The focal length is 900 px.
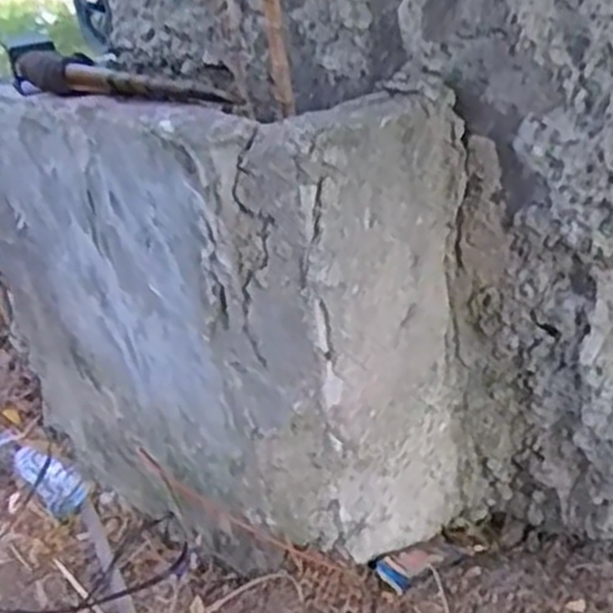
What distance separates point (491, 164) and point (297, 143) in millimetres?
227

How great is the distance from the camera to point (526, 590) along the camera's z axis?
0.990 meters

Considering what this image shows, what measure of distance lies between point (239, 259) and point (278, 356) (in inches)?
4.31

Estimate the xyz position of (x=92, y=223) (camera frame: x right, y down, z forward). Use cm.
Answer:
(-25.3, -9.6, 108.4)

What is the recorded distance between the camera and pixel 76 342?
1259 millimetres

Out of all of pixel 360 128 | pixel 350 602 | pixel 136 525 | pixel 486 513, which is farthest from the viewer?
pixel 136 525

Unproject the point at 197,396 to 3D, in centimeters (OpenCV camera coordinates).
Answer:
(-12.7, 10.6, 105.2)

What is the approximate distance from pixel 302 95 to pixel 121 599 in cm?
67.9

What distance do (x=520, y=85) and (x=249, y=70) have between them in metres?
0.380

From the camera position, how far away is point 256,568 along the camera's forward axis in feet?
3.676

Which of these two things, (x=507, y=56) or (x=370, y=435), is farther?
(x=370, y=435)

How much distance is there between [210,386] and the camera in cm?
102.4

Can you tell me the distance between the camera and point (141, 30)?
128.9 centimetres

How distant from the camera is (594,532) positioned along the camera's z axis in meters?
1.039

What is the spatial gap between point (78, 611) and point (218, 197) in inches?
24.03

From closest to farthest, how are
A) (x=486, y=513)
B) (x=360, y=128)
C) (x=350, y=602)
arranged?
(x=360, y=128), (x=350, y=602), (x=486, y=513)

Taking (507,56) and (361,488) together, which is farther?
(361,488)

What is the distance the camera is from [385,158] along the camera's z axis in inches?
36.23

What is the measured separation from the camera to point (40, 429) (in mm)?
1508

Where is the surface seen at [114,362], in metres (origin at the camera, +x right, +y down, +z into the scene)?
(-0.253, 0.075, 1.189)

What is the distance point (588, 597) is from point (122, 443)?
2.185ft

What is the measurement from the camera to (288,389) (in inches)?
37.78

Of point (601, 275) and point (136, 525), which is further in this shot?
point (136, 525)
